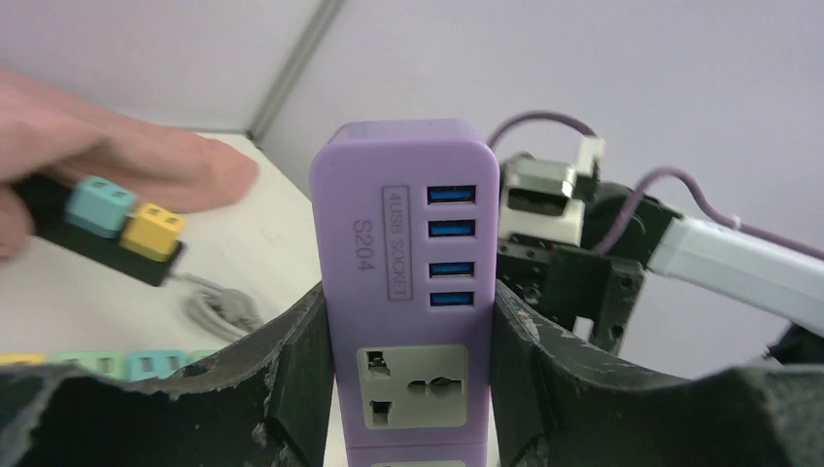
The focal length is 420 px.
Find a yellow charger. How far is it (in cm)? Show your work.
Pixel: (153, 231)
Edge pixels: (142, 255), (164, 209)
Size in pixels = sqrt((164 - 142)^2 + (255 - 209)^2) = 51 px
Real size: about 5.0 cm
Depth = focal length * real size / size in pixels = 420 * 5.0 / 51 = 41.2 cm
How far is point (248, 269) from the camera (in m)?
0.539
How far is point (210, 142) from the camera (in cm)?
65.7
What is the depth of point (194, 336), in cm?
42.1
